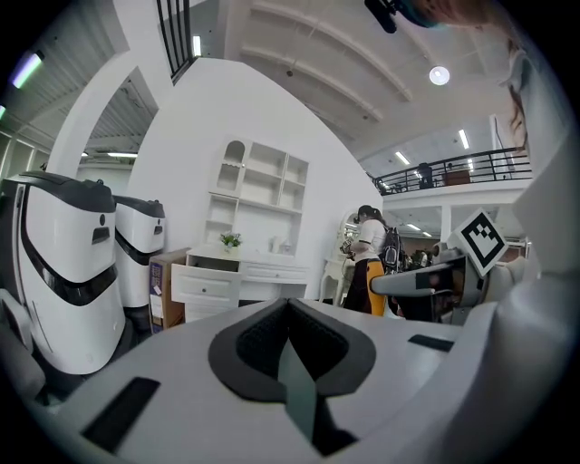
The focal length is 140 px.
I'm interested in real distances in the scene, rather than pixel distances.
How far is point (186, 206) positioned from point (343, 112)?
574.3 centimetres

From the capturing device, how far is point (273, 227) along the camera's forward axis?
163.9 centimetres

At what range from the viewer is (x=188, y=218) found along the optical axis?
1.29 meters

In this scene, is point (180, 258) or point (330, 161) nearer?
point (180, 258)

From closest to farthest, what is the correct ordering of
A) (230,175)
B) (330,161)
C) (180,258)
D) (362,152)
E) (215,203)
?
(180,258) → (230,175) → (215,203) → (330,161) → (362,152)

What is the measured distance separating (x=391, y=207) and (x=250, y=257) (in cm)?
490.6

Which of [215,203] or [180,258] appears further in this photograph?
[215,203]

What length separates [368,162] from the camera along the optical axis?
4.81 meters

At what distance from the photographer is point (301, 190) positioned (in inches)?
62.37

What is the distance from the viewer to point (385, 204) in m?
4.19

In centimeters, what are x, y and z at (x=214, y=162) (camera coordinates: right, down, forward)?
(-83.8, -79.7, 135.7)

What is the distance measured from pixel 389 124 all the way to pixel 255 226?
6.25 meters

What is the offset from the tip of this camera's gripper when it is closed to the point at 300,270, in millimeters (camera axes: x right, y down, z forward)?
(97, 269, 1017)

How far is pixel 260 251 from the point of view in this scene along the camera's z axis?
150.6cm

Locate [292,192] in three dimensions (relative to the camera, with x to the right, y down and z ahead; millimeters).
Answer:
(55, -510, 1711)

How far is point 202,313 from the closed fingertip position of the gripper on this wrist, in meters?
1.15

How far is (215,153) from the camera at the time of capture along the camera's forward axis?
4.436 ft

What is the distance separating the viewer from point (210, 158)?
1.34 metres

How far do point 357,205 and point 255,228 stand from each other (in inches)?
69.12

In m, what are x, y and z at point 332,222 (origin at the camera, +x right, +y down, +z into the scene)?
(0.657, -0.147, 1.980)

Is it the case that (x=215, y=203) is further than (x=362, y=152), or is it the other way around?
(x=362, y=152)

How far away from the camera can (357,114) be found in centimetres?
388.1

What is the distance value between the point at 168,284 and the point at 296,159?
1707 mm

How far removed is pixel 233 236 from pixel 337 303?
148.3 centimetres

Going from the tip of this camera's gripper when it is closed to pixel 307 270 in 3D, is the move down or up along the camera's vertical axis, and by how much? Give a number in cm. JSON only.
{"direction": "down", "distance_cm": 27.7}

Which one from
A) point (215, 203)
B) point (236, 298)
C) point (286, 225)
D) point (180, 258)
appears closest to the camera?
point (236, 298)

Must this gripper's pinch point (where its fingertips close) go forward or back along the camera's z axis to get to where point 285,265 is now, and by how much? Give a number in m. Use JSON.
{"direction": "forward", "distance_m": 0.972}
